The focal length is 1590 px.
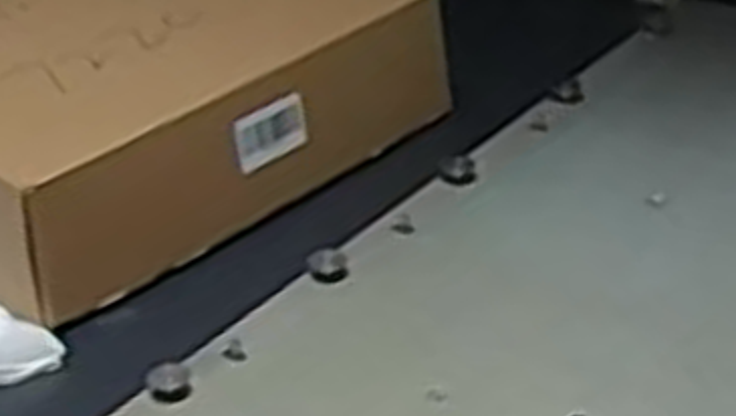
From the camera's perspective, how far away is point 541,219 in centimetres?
86.1

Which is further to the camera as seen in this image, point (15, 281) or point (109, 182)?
point (15, 281)

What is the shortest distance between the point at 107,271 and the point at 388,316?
0.521 feet

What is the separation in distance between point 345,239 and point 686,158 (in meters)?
0.211

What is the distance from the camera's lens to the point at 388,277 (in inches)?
32.09

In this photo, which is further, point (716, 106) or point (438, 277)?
point (716, 106)

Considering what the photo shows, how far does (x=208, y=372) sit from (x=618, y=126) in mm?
344

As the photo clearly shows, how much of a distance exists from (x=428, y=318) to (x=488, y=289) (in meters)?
0.039

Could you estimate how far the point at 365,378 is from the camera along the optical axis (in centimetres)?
73.5

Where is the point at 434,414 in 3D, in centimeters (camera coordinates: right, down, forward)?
(2.9, 9.2, 70.9)

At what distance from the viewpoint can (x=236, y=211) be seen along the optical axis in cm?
87.3

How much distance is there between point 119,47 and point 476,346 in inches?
11.15

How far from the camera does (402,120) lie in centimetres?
96.3

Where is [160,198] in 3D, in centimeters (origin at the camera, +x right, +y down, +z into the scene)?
(-10.8, -0.5, 82.7)

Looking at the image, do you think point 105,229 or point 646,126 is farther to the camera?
point 646,126

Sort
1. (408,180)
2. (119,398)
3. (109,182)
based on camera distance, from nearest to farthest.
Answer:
(119,398)
(109,182)
(408,180)

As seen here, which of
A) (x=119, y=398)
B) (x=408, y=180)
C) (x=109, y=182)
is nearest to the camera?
(x=119, y=398)

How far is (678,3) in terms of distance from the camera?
1140 millimetres

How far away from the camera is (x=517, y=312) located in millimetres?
773

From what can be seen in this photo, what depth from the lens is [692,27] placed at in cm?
110.3

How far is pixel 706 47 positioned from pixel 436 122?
0.701ft

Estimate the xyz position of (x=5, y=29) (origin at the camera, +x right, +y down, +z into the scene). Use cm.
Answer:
(-20.9, -10.3, 90.7)

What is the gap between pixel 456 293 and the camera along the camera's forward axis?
79.2 centimetres
